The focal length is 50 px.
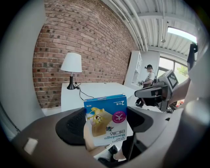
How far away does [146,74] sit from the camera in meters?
2.02

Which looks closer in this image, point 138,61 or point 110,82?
point 110,82

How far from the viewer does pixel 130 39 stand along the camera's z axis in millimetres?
1304

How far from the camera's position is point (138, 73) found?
1997 millimetres

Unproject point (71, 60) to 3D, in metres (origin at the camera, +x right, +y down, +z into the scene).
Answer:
(-0.303, -0.200, 0.360)

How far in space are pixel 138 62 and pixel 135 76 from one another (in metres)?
0.80

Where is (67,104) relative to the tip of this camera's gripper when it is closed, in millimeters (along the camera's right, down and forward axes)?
(-272, 88, 166)

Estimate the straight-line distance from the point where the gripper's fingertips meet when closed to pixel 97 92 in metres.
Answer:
0.46

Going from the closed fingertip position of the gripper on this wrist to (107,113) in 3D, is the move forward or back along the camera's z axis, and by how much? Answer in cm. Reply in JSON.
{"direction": "back", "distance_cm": 2.9}

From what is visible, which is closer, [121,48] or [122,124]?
[122,124]

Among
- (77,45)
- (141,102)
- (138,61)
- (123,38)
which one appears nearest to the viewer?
(77,45)

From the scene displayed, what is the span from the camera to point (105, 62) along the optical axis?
957 mm

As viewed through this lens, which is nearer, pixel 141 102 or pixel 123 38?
pixel 123 38

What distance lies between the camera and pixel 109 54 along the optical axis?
0.94 metres

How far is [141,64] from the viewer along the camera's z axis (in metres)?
2.06

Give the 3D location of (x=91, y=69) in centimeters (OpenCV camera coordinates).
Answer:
(-23.8, -23.6, 80.2)

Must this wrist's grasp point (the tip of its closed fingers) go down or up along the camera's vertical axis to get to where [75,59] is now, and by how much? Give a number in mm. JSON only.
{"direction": "up", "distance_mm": 271}

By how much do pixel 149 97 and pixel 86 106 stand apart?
0.20 meters

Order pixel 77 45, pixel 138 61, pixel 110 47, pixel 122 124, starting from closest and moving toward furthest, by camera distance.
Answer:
pixel 122 124, pixel 77 45, pixel 110 47, pixel 138 61

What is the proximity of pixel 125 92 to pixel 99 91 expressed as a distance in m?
0.43

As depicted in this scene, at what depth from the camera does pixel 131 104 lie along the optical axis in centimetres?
155.0

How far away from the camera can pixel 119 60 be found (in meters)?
1.24

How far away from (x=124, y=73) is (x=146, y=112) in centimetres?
178.2

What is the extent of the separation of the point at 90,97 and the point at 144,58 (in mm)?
2962

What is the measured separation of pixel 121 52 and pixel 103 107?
1499 mm

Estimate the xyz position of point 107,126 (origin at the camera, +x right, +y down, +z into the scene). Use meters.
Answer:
(0.004, 0.084, 0.078)

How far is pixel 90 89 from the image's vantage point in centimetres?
57.9
